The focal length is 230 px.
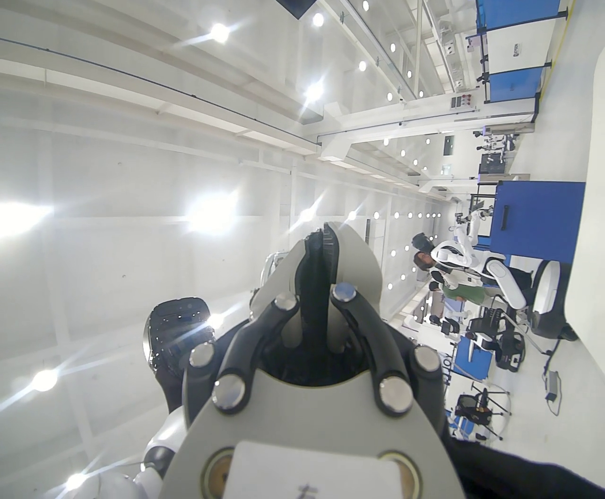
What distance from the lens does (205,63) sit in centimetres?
298.3

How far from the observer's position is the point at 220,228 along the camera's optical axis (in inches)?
137.93

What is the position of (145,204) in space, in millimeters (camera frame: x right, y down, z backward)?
(-2085, -413, -2756)

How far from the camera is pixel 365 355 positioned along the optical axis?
0.073 metres

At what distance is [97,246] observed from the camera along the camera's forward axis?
94.21 inches

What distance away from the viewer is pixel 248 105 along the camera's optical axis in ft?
11.899

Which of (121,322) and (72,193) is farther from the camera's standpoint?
(121,322)

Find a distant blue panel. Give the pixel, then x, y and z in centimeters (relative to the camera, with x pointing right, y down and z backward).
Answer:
[515, 84], at (373.2, -274.9, -374.9)

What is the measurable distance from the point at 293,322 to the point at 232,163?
387.1cm

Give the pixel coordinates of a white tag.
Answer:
(311,470)

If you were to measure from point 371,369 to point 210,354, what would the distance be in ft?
0.167

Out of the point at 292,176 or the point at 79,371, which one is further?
the point at 292,176

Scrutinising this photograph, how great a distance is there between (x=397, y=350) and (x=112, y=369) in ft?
12.425

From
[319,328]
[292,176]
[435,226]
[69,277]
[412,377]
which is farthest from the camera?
[435,226]

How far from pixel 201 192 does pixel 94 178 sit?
48.98 inches

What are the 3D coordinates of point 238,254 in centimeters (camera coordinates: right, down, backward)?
(-116.3, 28.7, -374.2)

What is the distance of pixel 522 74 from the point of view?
138.73 inches

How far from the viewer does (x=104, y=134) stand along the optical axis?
2.371 meters

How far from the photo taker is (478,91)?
13.622 feet
